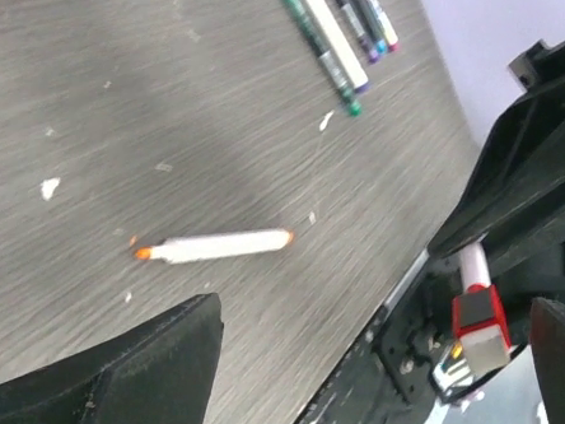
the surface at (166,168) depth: 12.9 inches
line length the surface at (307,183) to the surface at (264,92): 2.8 inches
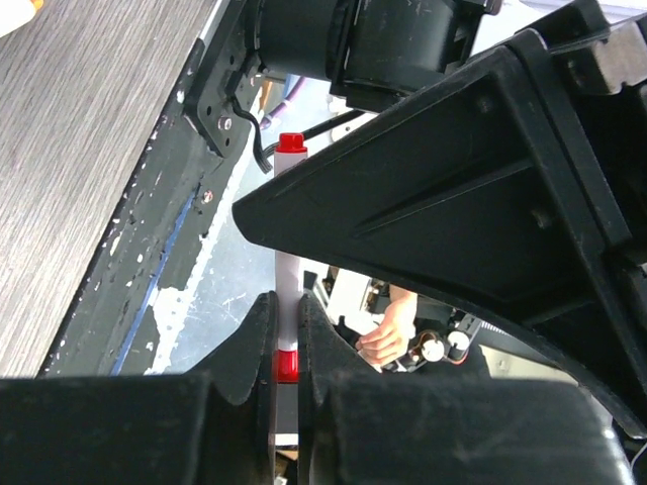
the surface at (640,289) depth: 3.6 inches
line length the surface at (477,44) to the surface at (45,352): 11.5 inches
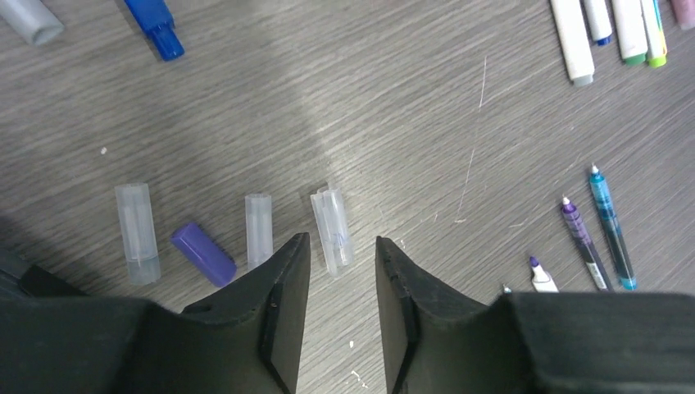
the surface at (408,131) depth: 7.4 inches
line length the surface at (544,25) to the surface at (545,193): 4.1 inches
